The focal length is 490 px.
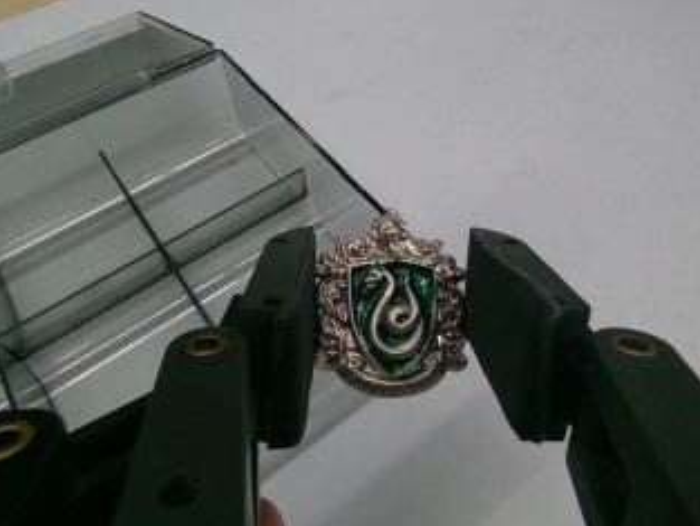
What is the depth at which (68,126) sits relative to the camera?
0.184 metres

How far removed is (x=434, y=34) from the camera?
0.272 m

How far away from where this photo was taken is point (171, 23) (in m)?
0.289

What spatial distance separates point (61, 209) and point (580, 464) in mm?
218

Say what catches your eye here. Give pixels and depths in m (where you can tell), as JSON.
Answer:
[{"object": "green-enamelled silver crest badge", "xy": [392, 305], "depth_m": 0.097}, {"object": "clear plastic compartment box", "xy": [95, 231]}]

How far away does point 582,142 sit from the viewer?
224mm

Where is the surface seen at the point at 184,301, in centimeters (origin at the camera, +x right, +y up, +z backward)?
(-6.2, -1.4, -18.4)

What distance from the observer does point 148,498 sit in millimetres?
46

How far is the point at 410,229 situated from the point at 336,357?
11.5 centimetres

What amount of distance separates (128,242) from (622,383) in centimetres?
19.0

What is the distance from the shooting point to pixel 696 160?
8.51 inches

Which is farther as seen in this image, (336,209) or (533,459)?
(336,209)

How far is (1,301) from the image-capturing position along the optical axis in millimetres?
180

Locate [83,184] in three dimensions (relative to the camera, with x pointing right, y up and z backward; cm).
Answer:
(-11.8, 3.5, -21.7)

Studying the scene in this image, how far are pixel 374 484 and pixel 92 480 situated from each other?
4.19 inches

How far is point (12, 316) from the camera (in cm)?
18.2

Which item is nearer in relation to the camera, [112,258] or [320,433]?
[320,433]

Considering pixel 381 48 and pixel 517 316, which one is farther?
pixel 381 48
